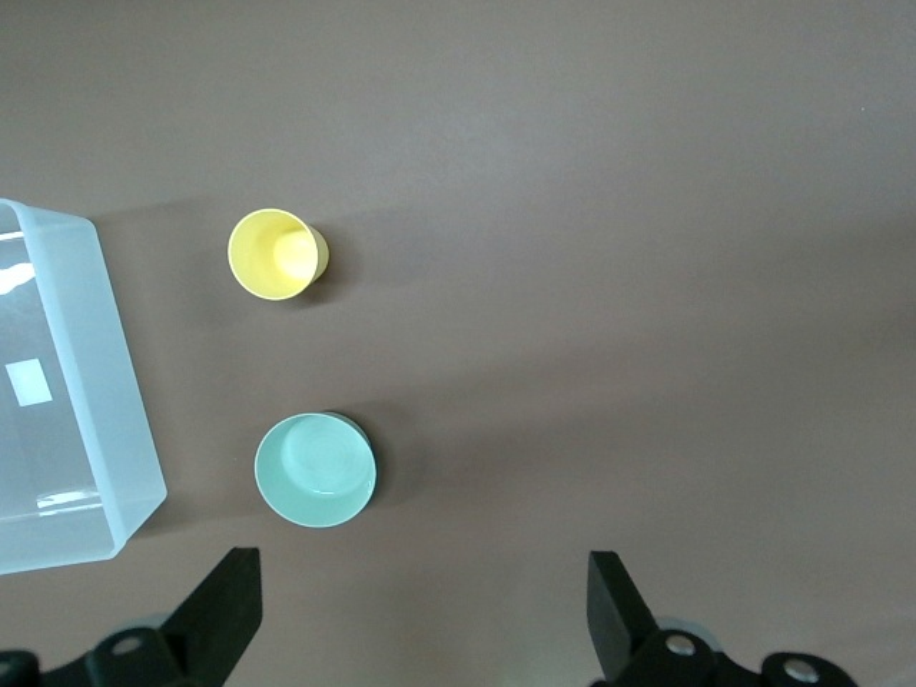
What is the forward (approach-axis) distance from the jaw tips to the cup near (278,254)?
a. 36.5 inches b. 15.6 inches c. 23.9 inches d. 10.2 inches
b
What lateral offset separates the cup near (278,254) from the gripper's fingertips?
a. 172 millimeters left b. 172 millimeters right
a
